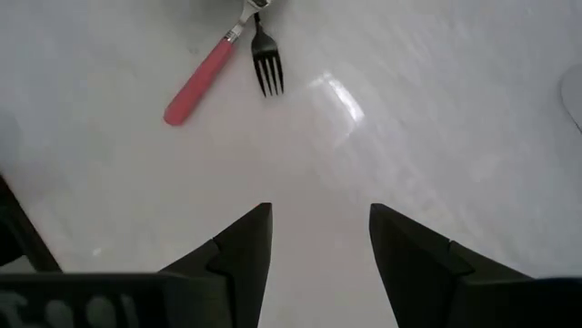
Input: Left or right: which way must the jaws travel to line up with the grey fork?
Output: left
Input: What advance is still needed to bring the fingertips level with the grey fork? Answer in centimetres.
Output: 20.3
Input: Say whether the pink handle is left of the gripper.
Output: Yes.
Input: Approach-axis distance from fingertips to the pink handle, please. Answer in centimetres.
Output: 19.1
